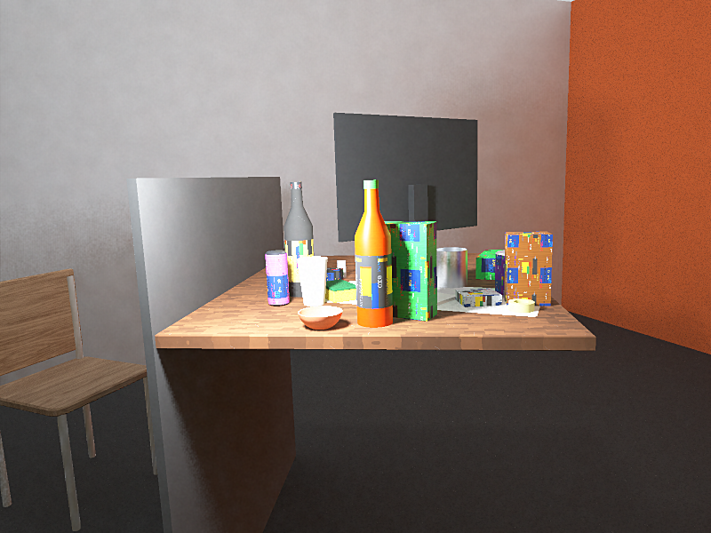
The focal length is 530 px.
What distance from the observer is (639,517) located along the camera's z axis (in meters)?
1.816

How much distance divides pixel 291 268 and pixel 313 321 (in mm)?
351

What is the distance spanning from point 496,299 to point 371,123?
0.599m

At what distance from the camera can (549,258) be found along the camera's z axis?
1.193 meters

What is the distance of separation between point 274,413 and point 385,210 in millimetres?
924

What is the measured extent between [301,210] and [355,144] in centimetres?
24.2

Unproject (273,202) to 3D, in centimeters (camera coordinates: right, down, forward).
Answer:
(-31.2, -24.4, 199.6)

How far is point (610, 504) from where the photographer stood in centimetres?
189.3

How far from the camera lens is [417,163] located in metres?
1.576

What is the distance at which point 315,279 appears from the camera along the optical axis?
127.3cm

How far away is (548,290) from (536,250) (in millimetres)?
99

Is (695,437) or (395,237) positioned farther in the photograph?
(695,437)

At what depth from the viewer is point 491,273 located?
152.7 cm

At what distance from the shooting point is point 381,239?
1.062 m

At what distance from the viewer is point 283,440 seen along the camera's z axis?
210.3 cm

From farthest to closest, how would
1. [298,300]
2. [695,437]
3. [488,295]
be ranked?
[695,437] > [298,300] > [488,295]

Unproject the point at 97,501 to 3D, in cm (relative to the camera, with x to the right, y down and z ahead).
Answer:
(-98.9, 90.0, 201.5)

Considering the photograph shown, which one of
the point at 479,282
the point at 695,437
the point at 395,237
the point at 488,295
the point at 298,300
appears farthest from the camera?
the point at 695,437

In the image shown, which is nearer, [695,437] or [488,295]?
[488,295]

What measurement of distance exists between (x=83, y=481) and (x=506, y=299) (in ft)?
6.247

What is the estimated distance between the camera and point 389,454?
2.283 metres

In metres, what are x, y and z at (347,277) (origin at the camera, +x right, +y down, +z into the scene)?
(-0.026, 0.035, 1.643)
